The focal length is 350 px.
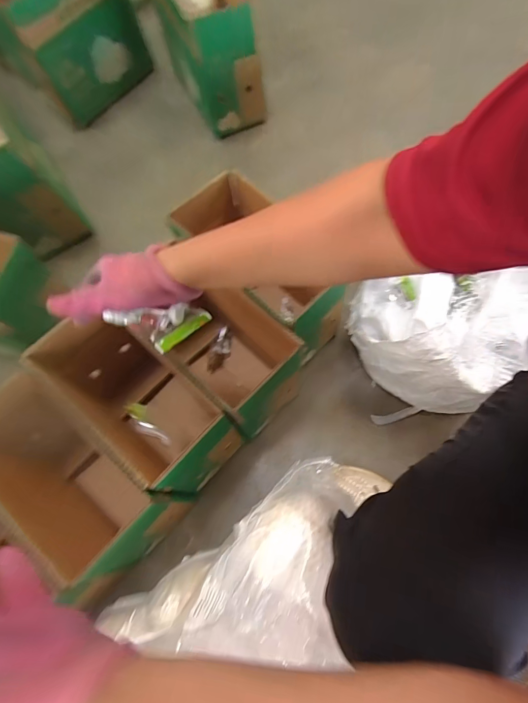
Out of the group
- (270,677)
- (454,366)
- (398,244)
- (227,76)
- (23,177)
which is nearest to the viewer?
(270,677)

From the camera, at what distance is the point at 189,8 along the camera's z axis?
88.8 centimetres

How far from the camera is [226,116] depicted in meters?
0.932

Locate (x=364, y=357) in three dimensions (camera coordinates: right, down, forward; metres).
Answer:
(0.201, 0.018, 0.677)

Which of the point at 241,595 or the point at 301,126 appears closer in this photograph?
the point at 241,595

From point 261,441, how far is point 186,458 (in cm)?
21.8

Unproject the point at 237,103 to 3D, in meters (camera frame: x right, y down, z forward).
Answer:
(-0.046, -0.540, 0.908)

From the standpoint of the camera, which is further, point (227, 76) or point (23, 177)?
point (227, 76)

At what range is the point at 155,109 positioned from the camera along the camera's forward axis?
1.012 meters

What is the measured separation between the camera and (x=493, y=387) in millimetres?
544

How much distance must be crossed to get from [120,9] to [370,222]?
95.3 centimetres

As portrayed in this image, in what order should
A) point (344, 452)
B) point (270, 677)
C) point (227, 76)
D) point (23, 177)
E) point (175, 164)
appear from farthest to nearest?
point (175, 164) → point (227, 76) → point (23, 177) → point (344, 452) → point (270, 677)

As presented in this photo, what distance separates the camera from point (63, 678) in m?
0.147

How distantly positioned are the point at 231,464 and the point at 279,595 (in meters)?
0.329

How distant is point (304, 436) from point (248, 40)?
0.768m

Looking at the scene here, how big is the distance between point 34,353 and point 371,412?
1.845 ft

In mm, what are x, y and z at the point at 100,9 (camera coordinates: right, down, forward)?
(-317, -683, 902)

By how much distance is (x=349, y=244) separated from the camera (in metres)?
0.303

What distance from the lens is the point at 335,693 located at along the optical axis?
0.151m

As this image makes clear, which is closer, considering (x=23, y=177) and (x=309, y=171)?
(x=23, y=177)

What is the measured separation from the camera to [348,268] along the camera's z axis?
1.052 feet

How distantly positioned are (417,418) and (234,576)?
0.436m

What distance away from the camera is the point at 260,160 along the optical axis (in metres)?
0.926
